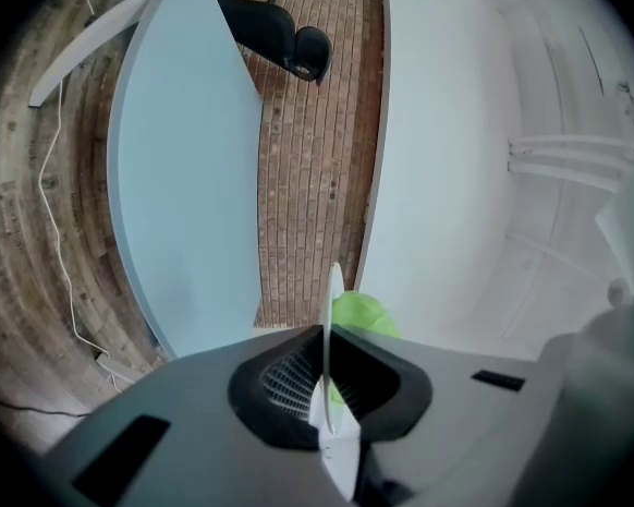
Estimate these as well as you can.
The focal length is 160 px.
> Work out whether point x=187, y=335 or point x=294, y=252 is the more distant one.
point x=294, y=252
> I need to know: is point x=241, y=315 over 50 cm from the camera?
yes
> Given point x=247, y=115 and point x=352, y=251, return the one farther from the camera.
point x=352, y=251
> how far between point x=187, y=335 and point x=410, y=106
129.2 cm
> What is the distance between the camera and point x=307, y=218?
95.2 cm
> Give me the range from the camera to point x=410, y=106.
61.9 cm
